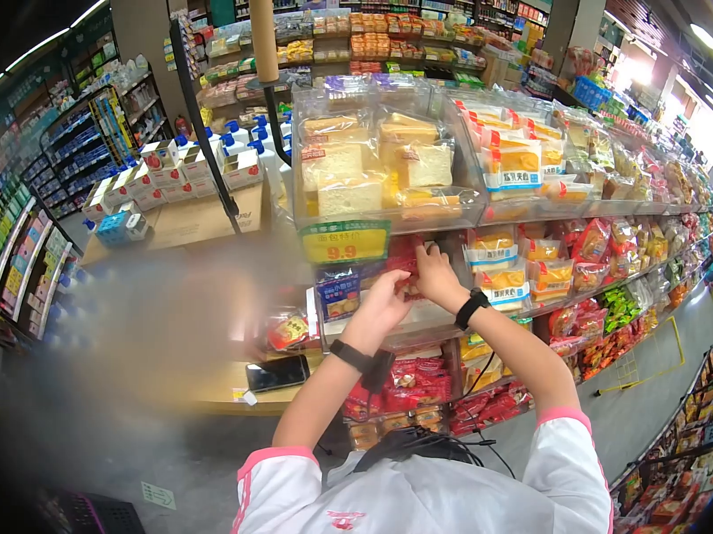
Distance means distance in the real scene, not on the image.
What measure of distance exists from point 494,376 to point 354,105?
2.486 feet

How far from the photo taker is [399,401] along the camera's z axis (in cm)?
59.5

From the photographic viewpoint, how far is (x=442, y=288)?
0.422 metres

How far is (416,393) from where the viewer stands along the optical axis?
1.985 feet

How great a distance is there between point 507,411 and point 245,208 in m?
0.959

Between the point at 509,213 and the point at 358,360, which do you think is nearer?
the point at 358,360

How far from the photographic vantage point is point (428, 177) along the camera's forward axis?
44.8cm

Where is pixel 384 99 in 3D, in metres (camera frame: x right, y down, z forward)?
(0.054, -0.347, 0.494)

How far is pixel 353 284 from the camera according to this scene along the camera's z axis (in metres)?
0.524

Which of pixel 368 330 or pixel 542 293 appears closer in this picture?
pixel 368 330

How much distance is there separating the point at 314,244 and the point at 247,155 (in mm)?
388

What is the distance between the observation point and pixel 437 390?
1.955ft

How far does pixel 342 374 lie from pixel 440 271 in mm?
231

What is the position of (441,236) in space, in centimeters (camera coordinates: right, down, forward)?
(20.0, -7.1, 62.5)

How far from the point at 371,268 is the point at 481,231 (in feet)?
0.794

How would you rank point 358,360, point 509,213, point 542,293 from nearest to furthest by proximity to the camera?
point 358,360 → point 509,213 → point 542,293

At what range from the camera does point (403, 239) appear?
54.5 cm

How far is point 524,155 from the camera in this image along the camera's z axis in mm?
379

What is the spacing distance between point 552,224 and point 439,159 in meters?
0.405

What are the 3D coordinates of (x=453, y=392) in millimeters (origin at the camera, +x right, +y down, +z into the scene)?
(245, 329, 628)

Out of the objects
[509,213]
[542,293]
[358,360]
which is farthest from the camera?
[542,293]

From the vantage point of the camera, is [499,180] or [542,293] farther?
[542,293]

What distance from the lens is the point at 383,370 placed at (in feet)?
1.288
